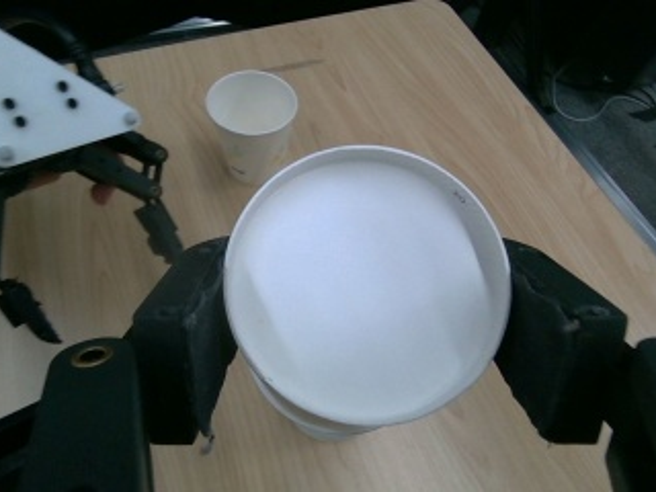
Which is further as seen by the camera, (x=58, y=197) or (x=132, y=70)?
(x=132, y=70)

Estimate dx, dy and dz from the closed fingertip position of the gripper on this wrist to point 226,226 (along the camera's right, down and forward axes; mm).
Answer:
(-97, -24, 280)

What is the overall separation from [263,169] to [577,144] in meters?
1.317

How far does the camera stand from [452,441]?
12.73 inches

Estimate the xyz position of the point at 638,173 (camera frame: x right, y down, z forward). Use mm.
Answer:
(941, -221, 1356)

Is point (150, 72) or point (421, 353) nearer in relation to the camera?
point (421, 353)

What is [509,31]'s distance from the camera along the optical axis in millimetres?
1533

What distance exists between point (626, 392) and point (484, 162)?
16.44 inches

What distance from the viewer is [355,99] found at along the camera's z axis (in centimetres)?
48.2

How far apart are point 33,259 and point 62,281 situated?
34 millimetres

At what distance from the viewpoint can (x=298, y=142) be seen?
445mm

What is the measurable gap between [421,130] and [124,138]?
0.308 m

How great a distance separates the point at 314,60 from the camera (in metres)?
0.506

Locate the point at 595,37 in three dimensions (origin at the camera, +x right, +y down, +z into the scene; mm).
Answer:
(855, -666, 1426)

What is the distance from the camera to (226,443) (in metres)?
0.309

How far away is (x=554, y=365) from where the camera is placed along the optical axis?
0.237 feet

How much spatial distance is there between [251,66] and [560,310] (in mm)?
486

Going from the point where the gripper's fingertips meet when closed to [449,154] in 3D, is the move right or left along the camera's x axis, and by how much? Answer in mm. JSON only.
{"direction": "right", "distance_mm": 117}

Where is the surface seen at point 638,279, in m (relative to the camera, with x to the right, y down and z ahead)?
(0.282, 0.031, 0.406)

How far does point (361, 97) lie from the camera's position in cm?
48.4

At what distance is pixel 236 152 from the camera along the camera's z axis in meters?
0.369

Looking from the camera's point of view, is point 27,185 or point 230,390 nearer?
point 27,185

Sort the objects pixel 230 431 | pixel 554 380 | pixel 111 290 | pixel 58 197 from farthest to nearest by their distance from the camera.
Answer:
pixel 58 197
pixel 111 290
pixel 230 431
pixel 554 380

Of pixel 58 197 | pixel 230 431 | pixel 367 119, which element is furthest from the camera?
pixel 367 119

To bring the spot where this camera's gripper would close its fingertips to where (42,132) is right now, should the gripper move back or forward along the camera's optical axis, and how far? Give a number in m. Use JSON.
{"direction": "forward", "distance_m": 0.068}

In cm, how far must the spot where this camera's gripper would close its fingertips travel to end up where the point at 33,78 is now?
16.0
